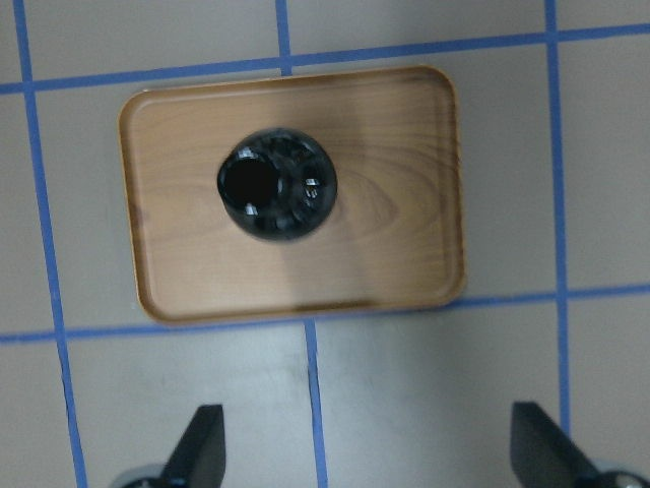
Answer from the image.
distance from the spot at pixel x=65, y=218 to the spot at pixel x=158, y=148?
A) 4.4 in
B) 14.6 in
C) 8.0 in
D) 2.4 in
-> A) 4.4 in
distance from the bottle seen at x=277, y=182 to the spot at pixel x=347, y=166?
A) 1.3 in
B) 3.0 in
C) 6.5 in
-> C) 6.5 in
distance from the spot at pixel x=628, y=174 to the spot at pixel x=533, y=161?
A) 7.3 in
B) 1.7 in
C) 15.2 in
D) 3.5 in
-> D) 3.5 in
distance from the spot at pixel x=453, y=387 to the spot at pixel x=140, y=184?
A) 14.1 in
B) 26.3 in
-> A) 14.1 in
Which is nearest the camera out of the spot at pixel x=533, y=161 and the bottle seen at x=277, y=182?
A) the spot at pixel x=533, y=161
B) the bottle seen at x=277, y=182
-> B) the bottle seen at x=277, y=182
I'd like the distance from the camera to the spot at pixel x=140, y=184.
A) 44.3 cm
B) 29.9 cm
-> A) 44.3 cm
